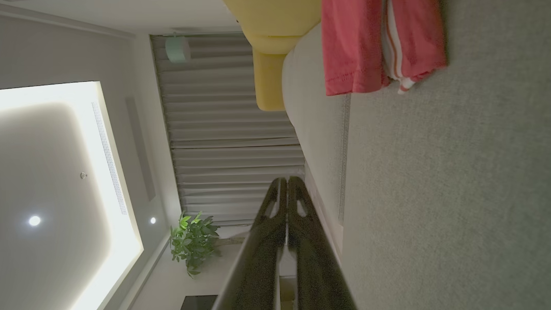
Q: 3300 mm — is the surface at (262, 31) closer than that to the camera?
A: Yes
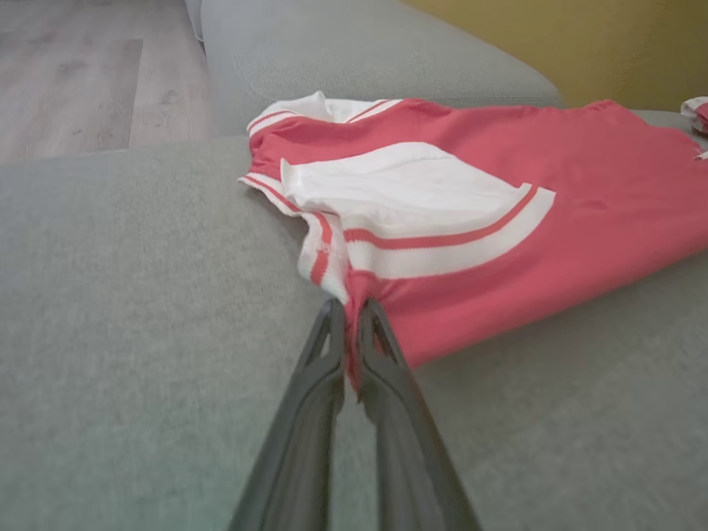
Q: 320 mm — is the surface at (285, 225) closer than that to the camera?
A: Yes
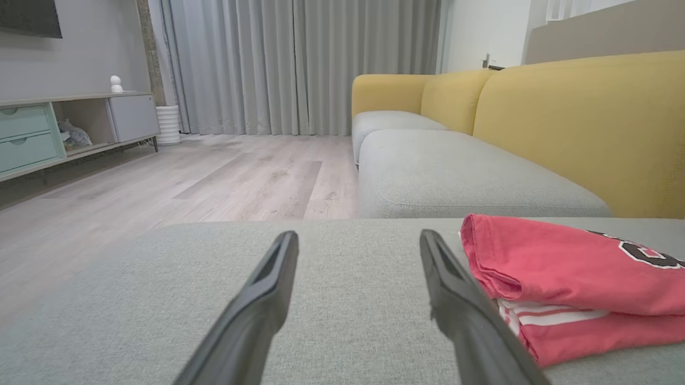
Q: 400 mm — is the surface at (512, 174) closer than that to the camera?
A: No
